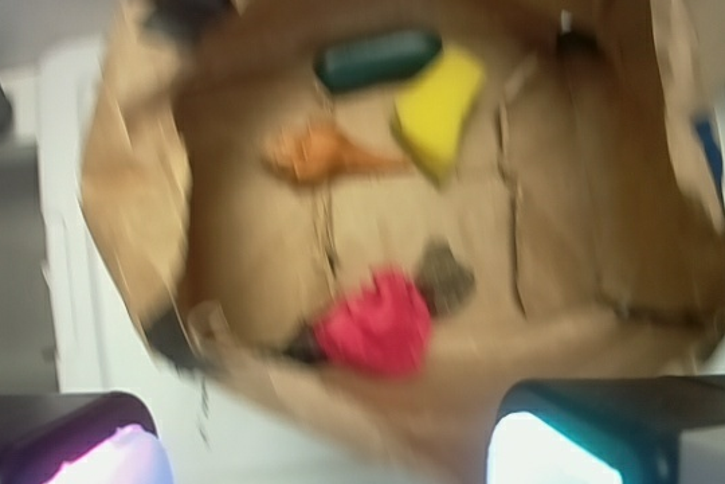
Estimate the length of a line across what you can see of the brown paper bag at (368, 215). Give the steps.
Actual size ≈ 22.8 cm
Edges: (86, 215), (722, 215)
Size in the image = 722 − 86 = 636 px
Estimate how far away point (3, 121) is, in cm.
27.7
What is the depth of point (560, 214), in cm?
25.4
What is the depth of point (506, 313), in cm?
25.0
